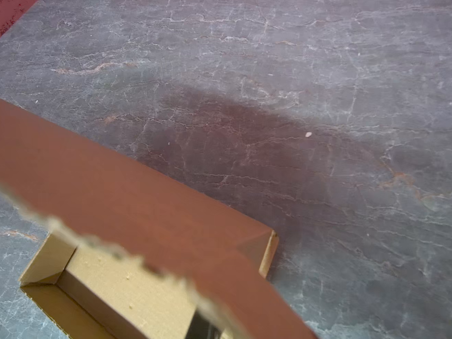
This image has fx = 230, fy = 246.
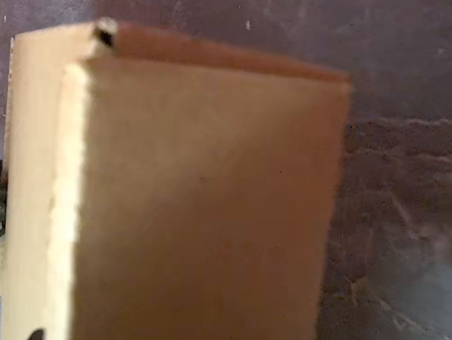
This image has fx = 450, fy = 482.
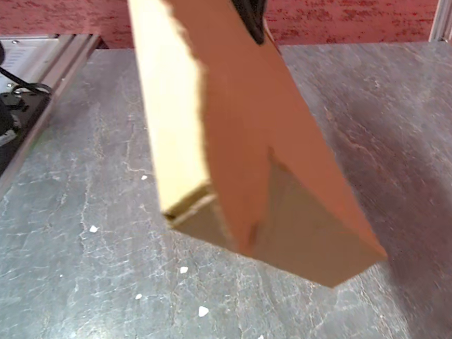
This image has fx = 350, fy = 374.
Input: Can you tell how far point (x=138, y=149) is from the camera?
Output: approx. 52 cm
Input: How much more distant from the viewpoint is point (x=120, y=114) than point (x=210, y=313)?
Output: approx. 24 cm
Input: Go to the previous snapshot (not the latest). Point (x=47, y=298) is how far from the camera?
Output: approx. 6 cm
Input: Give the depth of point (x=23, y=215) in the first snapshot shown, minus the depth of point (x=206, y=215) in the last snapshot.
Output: 18 cm
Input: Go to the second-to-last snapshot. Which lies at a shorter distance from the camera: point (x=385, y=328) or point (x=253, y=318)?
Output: point (x=253, y=318)
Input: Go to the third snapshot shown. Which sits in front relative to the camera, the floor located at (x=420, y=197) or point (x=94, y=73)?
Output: the floor located at (x=420, y=197)
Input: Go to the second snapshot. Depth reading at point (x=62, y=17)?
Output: approx. 28 cm
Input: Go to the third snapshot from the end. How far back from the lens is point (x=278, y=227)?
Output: approx. 24 cm
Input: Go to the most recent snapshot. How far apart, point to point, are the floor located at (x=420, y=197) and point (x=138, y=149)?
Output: approx. 37 cm
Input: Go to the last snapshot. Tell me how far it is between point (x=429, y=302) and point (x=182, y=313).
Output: approx. 23 cm
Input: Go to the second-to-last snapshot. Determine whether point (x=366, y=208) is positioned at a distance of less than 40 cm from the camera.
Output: yes
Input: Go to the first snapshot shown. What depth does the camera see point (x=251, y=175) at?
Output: approx. 26 cm
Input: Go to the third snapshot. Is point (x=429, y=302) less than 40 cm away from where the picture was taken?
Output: yes
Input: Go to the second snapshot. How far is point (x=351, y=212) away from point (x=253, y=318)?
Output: approx. 10 cm
